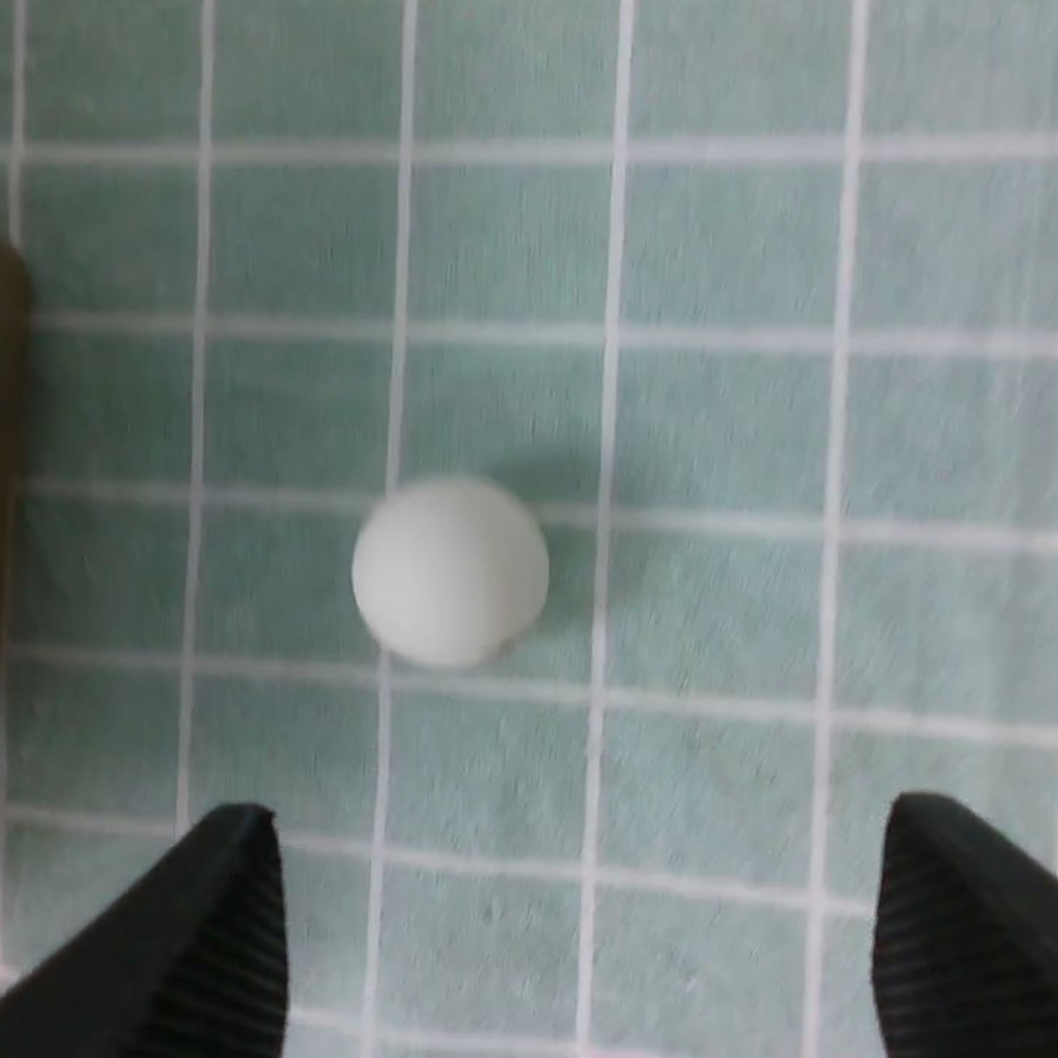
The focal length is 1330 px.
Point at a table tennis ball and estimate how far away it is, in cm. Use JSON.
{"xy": [453, 548], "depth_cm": 26.4}
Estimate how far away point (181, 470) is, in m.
0.302
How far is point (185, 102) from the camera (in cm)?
29.8
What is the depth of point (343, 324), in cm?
29.2
